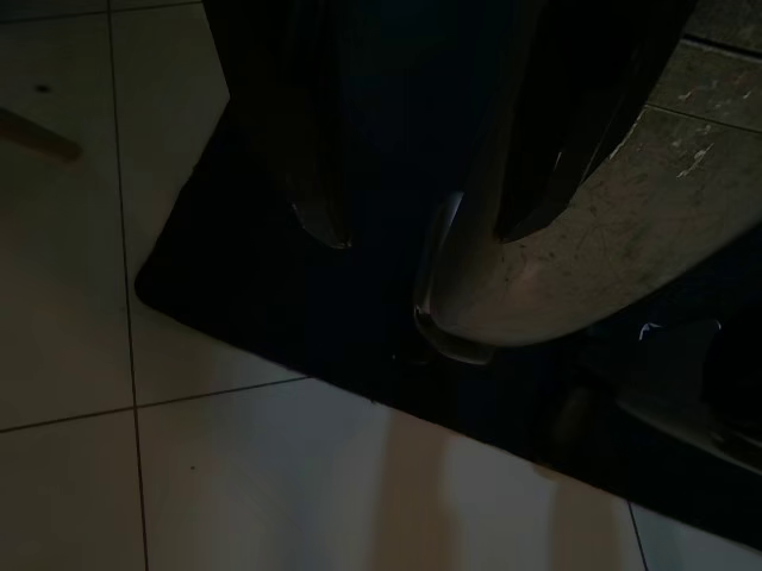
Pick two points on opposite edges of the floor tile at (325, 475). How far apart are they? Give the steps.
True span ≈ 50.5 cm
Endpoints: (144, 475), (558, 475)
Apparent span = 558 - 144 = 414 px
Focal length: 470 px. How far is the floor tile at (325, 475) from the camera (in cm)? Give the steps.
Depth = focal length × true span / apparent span = 470 × 50.5 / 414 = 57.3 cm
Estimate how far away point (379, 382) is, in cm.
60.9
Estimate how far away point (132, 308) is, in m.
0.61
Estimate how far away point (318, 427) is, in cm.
57.5
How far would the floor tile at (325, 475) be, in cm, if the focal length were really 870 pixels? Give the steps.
Depth = focal length × true span / apparent span = 870 × 50.5 / 414 = 106.1 cm
